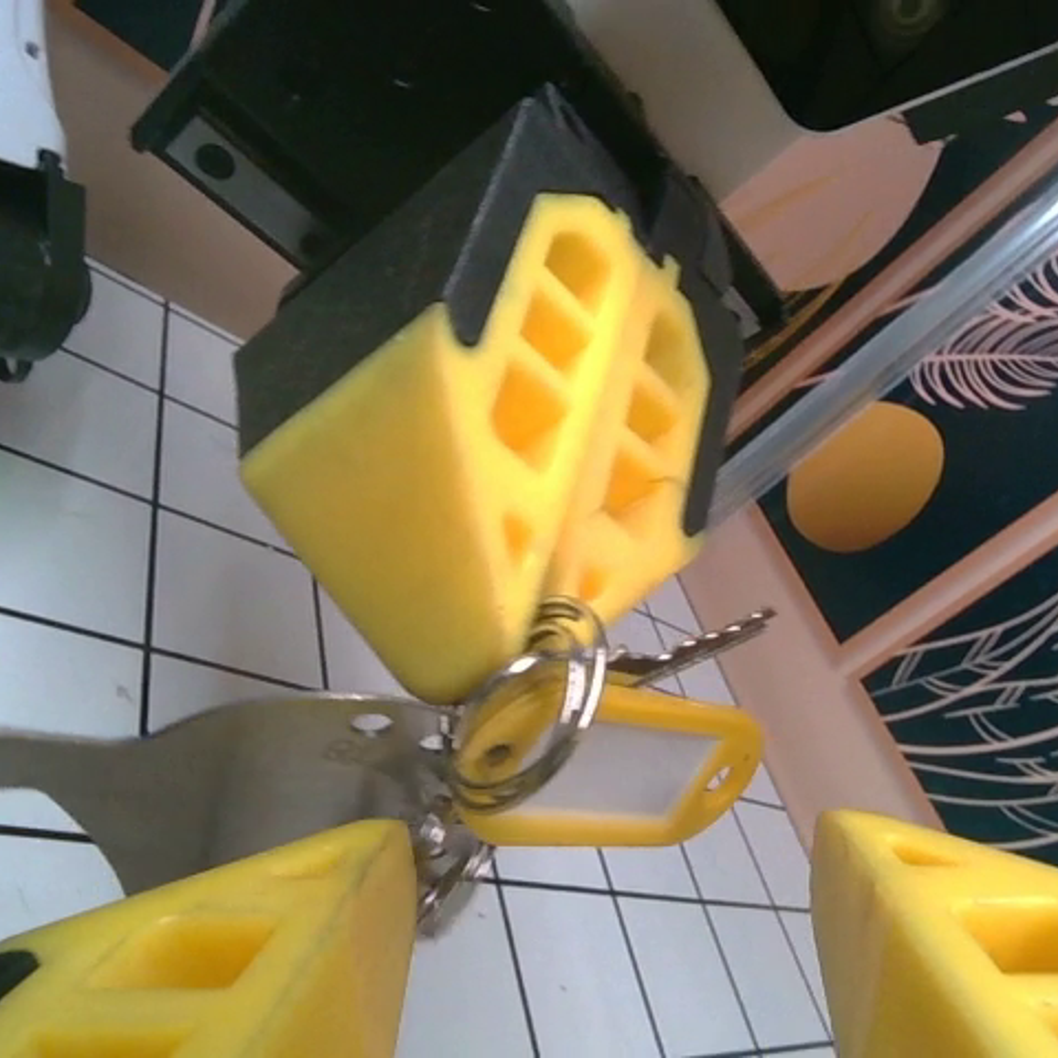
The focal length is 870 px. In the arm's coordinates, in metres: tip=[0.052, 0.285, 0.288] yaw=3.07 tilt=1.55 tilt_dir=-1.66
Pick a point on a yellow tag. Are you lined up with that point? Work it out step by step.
Yellow tag: pixel (627, 772)
Where the gripper would land, going straight down: below the picture
Offset right in the picture ≈ 0.002 m
Offset up in the picture ≈ 0.015 m
Picture right, in the arm's axes = (cos(yaw), sin(yaw)) = (cos(3.07), sin(3.07)) = (-0.997, 0.072)
Picture up, in the arm's axes = (-sin(yaw), cos(yaw)) = (-0.072, -0.997)
Move = offset right * picture right + offset up * picture up = 0.002 * (-0.997, 0.072) + 0.015 * (-0.072, -0.997) = (-0.003, -0.015) m
New position = tip + move = (0.052, 0.285) + (-0.003, -0.015) = (0.049, 0.270) m
Length of the move = sqrt((-0.003)^2 + (-0.015)^2) = 0.015 m
Lined up (within 0.02 m)? 0.015 < 0.02, so yes
